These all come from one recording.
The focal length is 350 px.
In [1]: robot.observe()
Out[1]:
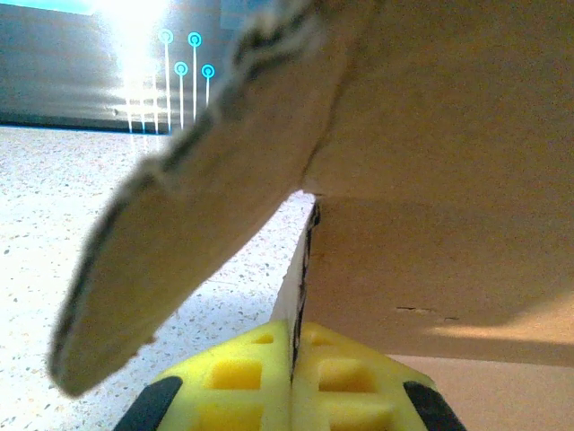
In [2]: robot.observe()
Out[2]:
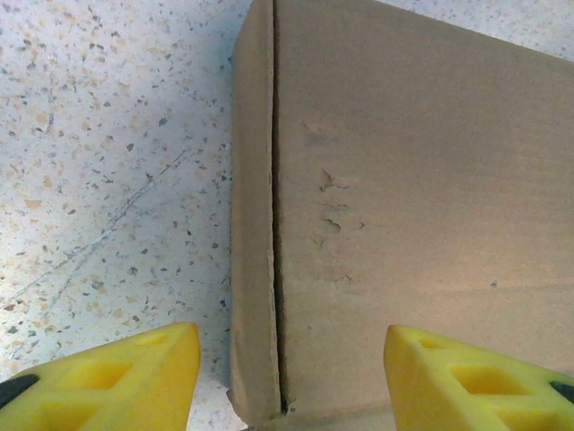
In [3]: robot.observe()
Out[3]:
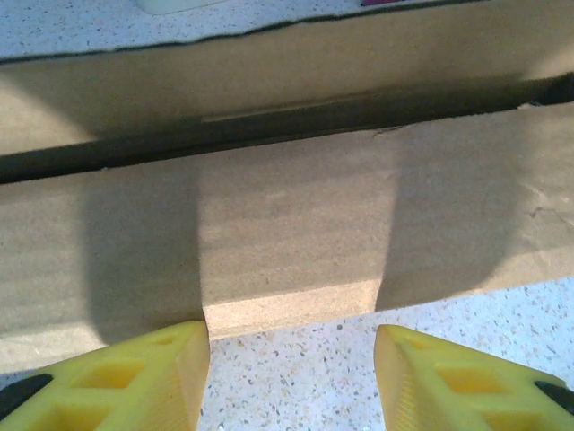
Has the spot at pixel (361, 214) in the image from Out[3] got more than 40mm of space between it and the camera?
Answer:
Yes
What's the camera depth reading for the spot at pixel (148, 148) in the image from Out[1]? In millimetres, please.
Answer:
Roughly 457mm
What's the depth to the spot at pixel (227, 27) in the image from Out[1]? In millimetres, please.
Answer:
Roughly 463mm
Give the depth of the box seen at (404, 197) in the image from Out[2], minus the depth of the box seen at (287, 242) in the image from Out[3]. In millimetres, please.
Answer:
65mm
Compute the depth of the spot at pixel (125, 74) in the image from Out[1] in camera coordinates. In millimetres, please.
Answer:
Roughly 470mm
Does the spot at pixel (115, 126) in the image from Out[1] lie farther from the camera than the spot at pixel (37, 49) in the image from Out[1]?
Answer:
Yes
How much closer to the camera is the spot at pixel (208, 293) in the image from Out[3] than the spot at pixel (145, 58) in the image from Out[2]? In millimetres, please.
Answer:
73mm
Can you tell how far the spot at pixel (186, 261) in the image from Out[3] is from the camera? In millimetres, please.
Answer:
Roughly 86mm
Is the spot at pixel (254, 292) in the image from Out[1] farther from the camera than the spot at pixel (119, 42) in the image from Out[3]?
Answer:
No
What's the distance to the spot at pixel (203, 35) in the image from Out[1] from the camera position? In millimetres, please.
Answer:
Roughly 463mm
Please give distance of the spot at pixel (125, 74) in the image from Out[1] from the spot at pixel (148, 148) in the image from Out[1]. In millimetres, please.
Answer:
Roughly 112mm
